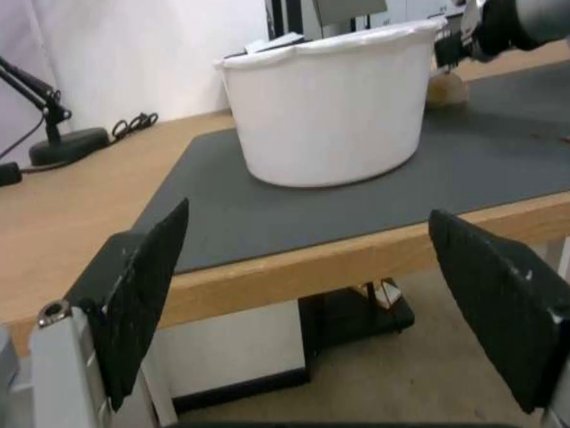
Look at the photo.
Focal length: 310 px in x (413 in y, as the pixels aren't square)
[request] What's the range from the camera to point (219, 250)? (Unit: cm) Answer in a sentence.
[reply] From where the picture was taken, point (219, 250) is about 24.0 cm away.
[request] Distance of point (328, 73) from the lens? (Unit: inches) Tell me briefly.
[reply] Point (328, 73) is at a depth of 9.5 in.
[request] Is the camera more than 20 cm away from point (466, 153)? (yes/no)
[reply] yes
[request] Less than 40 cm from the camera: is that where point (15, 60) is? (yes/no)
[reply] no
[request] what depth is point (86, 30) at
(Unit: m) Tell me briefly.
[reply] Point (86, 30) appears at a camera distance of 0.740 m.
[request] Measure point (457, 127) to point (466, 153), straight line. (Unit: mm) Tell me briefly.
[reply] Going straight from point (457, 127) to point (466, 153) covers 83 mm.
